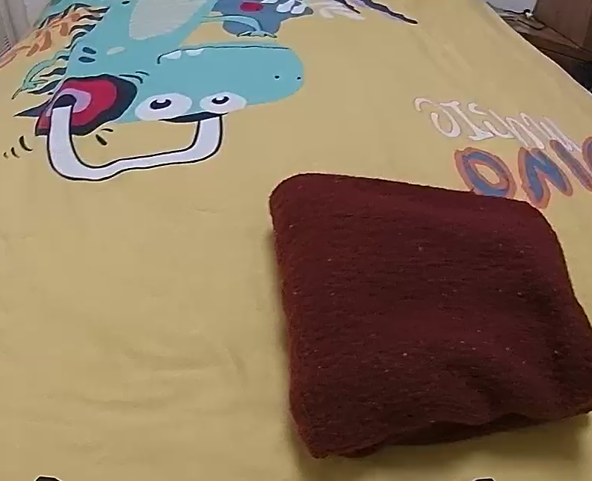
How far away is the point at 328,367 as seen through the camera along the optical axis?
10.94 inches

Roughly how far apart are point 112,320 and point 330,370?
0.20m

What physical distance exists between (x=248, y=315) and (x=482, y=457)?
8.63 inches

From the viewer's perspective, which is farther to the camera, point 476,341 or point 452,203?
point 452,203

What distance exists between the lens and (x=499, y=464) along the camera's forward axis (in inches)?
11.42

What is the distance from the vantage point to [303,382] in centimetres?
28.1

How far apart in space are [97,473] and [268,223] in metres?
0.28

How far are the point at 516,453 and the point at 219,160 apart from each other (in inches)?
17.02

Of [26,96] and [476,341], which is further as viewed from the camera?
[26,96]

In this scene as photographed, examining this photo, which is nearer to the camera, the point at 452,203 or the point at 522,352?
the point at 522,352

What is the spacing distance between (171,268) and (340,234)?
163 mm

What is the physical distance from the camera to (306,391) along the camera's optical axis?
27.6 cm

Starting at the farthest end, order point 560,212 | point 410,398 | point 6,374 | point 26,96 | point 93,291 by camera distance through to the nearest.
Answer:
point 26,96
point 560,212
point 93,291
point 6,374
point 410,398

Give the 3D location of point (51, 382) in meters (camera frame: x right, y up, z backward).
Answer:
(-0.201, -0.108, -0.325)

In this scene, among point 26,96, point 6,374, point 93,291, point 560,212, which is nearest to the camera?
point 6,374

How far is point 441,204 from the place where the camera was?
38.3cm

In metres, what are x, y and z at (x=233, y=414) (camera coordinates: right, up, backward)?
(-0.045, -0.126, -0.316)

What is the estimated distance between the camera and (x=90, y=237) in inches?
17.47

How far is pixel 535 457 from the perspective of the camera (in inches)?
11.54

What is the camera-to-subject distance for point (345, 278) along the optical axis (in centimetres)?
31.8

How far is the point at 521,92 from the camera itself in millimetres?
774

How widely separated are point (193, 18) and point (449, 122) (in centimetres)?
67.3

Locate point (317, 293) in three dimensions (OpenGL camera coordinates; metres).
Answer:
(0.015, -0.036, -0.314)
